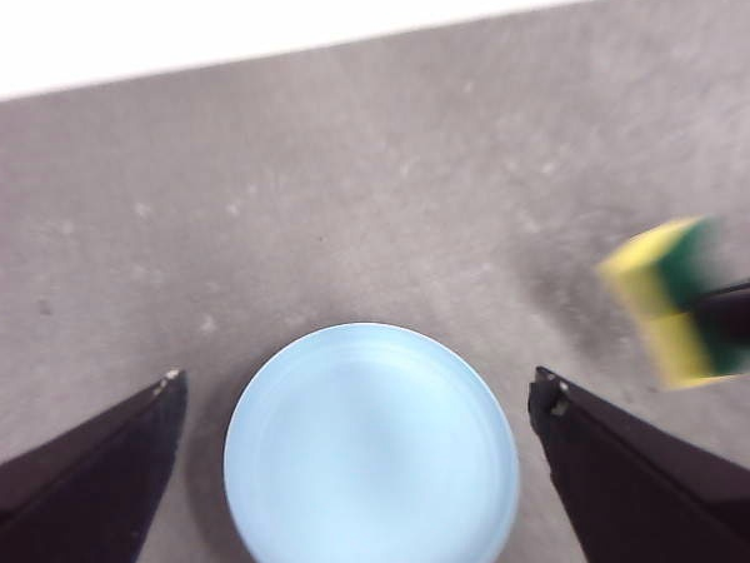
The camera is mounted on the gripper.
> How far should the hand move laterally to line up with the plate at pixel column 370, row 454 (m)? Format: JSON Count right as positive.
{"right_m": 0.007}
> Homework: in the wrist camera image, how far above or below the gripper axis is the plate (m)? Format: JSON Count up as positive.
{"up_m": -0.196}
> remaining end effector advance to the plate (m)? Format: JSON
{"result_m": 0.234}
